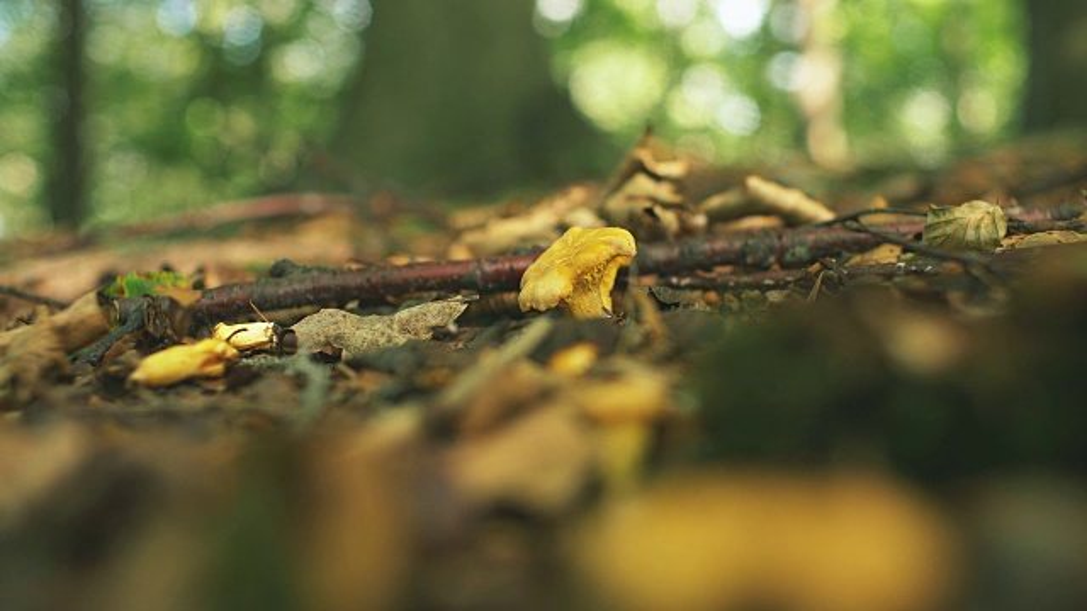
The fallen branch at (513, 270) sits 443 millimeters from the camera.
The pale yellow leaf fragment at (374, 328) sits 415 millimeters from the camera.
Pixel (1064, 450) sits 269 millimeters from the camera.
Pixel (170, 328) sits 428 millimeters from the camera.
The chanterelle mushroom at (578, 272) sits 413 millimeters from the camera.
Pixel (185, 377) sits 373 millimeters from the camera.
